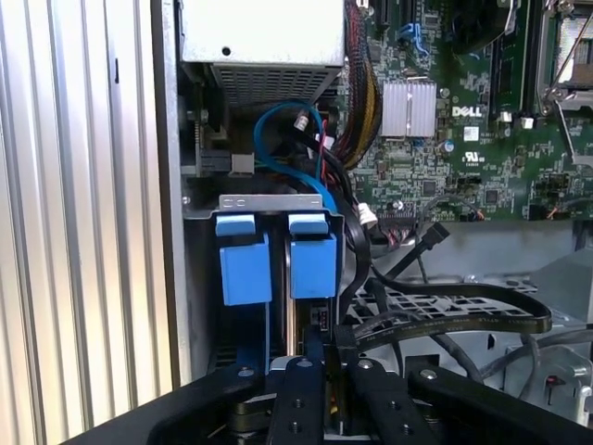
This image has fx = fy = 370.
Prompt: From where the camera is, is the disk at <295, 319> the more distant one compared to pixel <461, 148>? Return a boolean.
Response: False

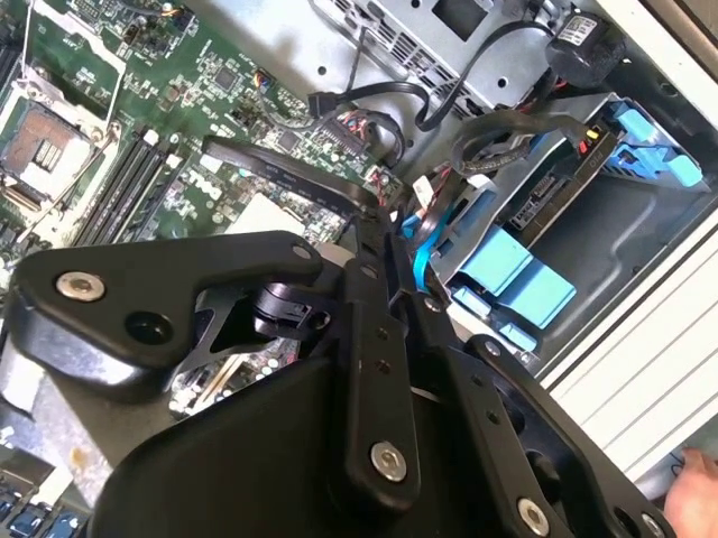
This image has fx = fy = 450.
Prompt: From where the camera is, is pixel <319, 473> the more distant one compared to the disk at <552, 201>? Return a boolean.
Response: False

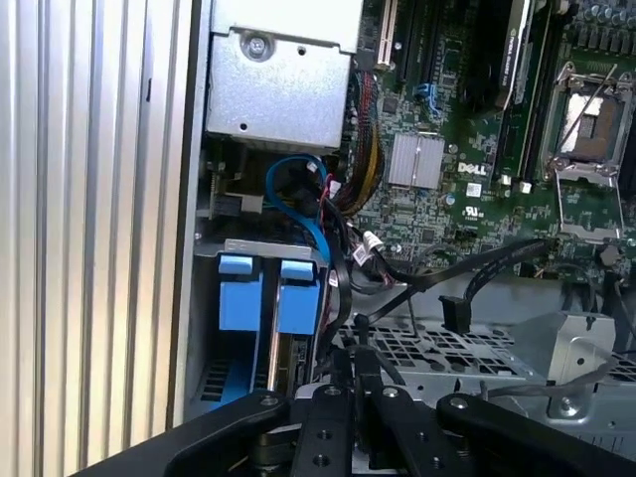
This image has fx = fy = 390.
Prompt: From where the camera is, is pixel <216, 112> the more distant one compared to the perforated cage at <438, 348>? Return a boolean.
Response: False

